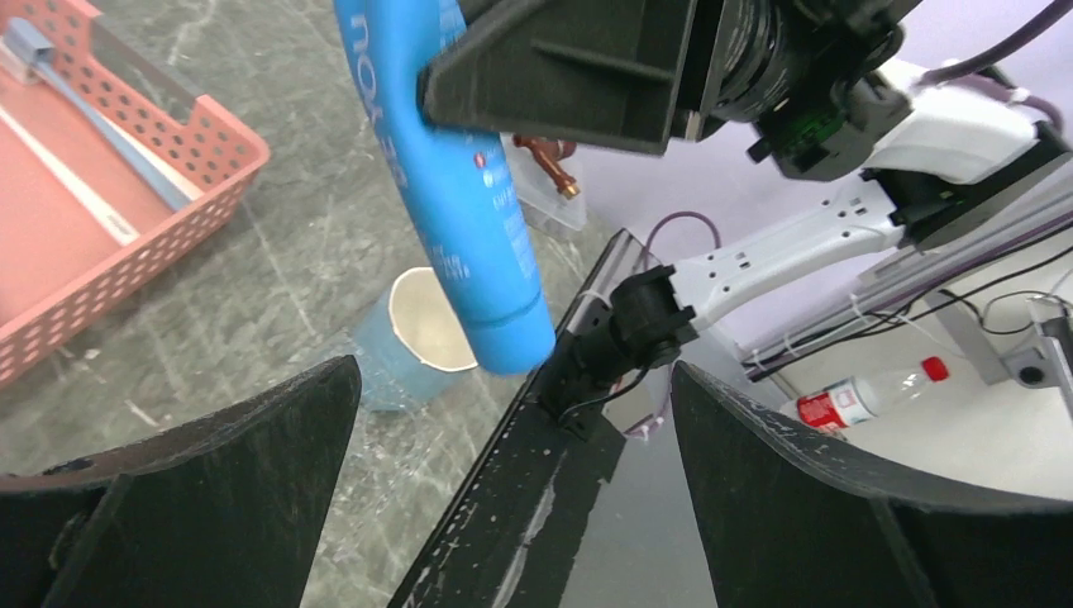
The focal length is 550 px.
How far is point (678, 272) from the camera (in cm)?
52.3
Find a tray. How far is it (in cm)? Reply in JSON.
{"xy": [68, 298], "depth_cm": 28.7}
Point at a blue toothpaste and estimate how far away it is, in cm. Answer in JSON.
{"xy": [444, 161], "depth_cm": 14.3}
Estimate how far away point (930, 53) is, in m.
0.57
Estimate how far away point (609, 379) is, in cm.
58.8
